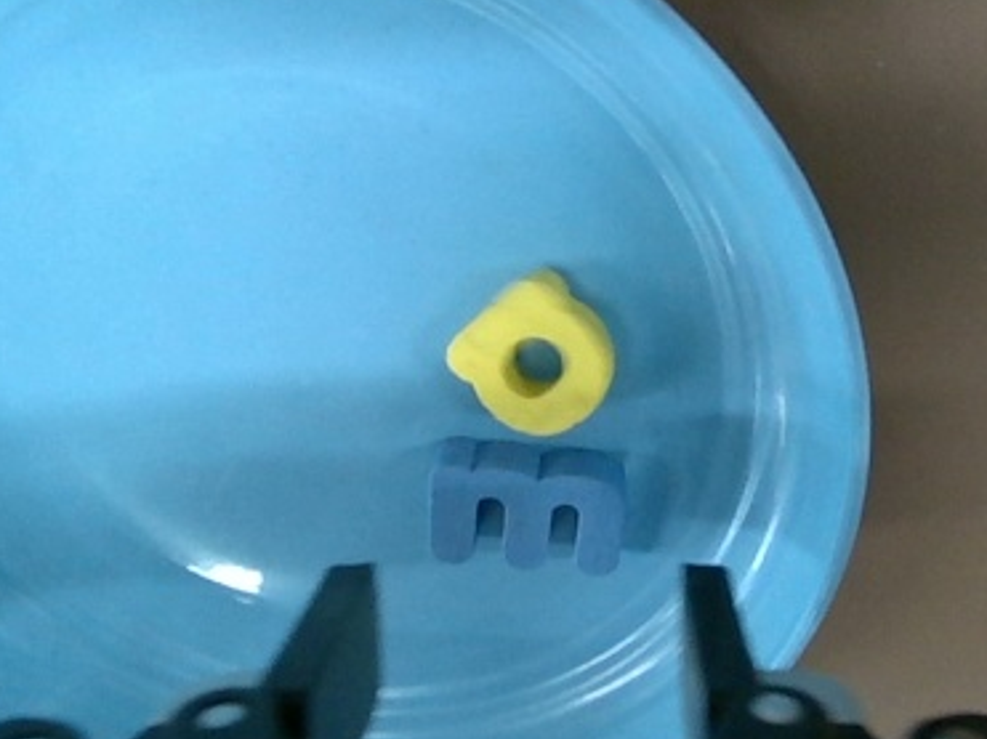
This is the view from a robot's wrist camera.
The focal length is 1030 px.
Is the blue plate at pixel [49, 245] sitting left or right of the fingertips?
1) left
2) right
1)
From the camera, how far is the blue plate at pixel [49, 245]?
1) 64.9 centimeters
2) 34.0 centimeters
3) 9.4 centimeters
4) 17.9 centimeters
4)
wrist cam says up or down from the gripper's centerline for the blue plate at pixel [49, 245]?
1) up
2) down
1)
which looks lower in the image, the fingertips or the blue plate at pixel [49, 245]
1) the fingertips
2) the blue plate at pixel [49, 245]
1)
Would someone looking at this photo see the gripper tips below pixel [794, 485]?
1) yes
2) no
1)
